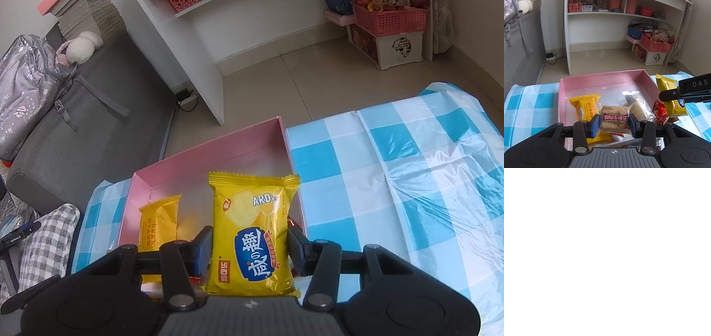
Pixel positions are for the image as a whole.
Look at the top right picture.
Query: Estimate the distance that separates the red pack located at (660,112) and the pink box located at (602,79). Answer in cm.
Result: 18.2 centimetres
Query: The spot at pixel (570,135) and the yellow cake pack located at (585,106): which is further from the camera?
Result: the yellow cake pack located at (585,106)
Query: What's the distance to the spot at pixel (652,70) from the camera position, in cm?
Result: 102.9 centimetres
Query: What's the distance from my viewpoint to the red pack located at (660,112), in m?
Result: 0.238 metres
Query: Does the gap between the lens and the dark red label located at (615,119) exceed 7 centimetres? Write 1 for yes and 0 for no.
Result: 1
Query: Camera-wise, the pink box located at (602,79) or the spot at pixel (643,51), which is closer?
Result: the pink box located at (602,79)
